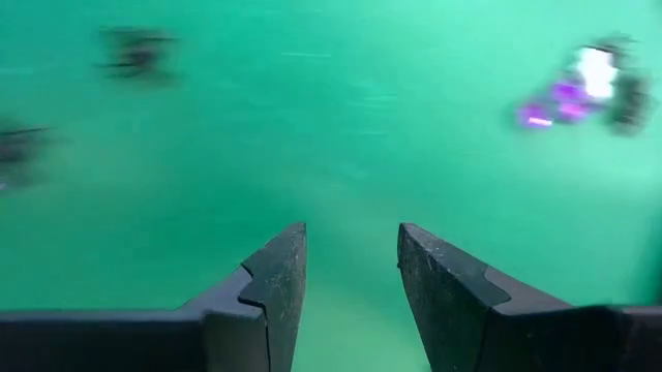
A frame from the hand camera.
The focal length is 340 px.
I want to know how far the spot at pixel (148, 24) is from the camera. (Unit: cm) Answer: It's roughly 16.0 centimetres from the lens.
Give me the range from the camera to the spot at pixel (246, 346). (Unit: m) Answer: Its depth is about 0.049 metres.
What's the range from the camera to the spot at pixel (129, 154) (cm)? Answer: 15.7 centimetres.
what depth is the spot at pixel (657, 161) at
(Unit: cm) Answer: About 27.8 centimetres.
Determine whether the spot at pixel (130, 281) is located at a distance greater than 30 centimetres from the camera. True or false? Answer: False.
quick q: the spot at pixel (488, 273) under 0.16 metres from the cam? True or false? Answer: True.
